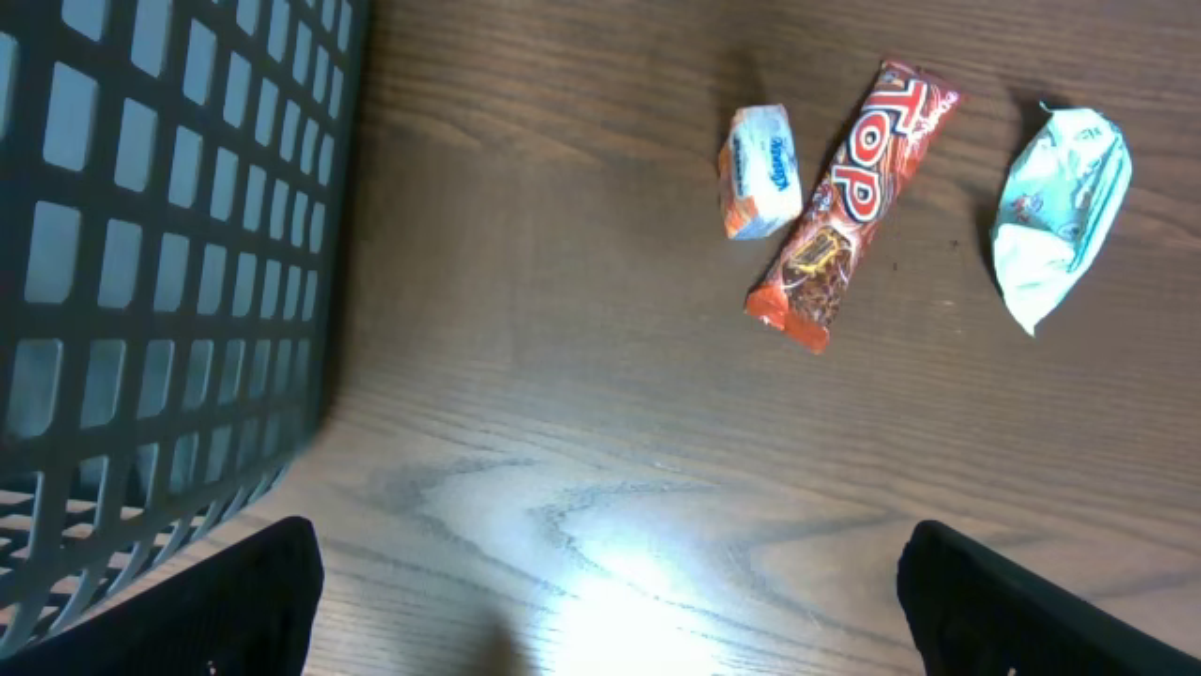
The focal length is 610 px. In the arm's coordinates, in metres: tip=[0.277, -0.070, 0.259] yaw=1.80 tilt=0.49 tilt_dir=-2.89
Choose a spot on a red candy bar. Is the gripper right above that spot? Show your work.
Red candy bar: pixel (794, 299)
Where the gripper would land: (607, 413)
Gap right in the image ≈ 0.103 m
Gap up in the image ≈ 0.066 m
Image right, in the arm's axes = (cos(yaw), sin(yaw)) = (cos(1.80), sin(1.80)) = (-0.227, 0.974)
Image up, in the arm's axes = (-sin(yaw), cos(yaw)) = (-0.974, -0.227)
Move = gap right · image right + gap up · image up = 0.103 · (-0.227, 0.974) + 0.066 · (-0.974, -0.227) = (-0.088, 0.085) m
Target = tip + move = (0.277, -0.070) + (-0.088, 0.085) = (0.189, 0.015) m
Distance to move = √((-0.088)² + 0.085²) = 0.122 m
Lined up (within 0.02 m)? 0.122 ≥ 0.02, so no
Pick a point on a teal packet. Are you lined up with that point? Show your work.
Teal packet: pixel (1070, 171)
Where the gripper would land: (607, 413)
Gap right in the image ≈ 0.242 m
Gap up in the image ≈ 0.134 m
Image right, in the arm's axes = (cos(yaw), sin(yaw)) = (cos(1.80), sin(1.80)) = (-0.227, 0.974)
Image up, in the arm's axes = (-sin(yaw), cos(yaw)) = (-0.974, -0.227)
Move = gap right · image right + gap up · image up = 0.242 · (-0.227, 0.974) + 0.134 · (-0.974, -0.227) = (-0.185, 0.205) m
Target = tip + move = (0.277, -0.070) + (-0.185, 0.205) = (0.092, 0.135) m
Distance to move = √((-0.185)² + 0.205²) = 0.276 m
Lined up (within 0.02 m)? 0.276 ≥ 0.02, so no
